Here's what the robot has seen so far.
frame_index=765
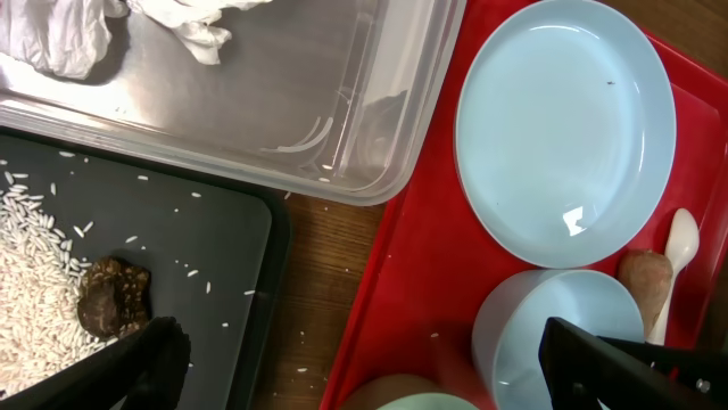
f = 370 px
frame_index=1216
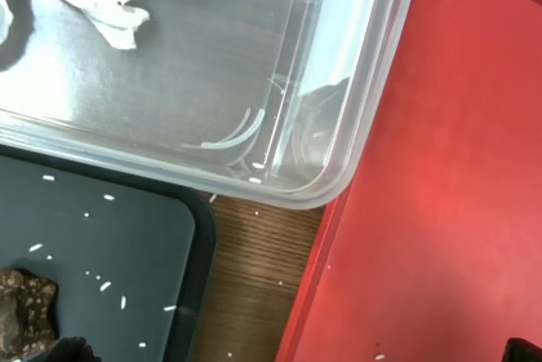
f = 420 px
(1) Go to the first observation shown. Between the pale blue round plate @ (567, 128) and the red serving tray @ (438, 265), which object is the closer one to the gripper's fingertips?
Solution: red serving tray
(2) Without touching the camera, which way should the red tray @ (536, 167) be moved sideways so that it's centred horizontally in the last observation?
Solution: left
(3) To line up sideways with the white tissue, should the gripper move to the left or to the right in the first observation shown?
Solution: left
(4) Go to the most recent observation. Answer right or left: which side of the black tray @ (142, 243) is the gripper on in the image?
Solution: right
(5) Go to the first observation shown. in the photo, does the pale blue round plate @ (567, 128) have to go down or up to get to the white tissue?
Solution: up
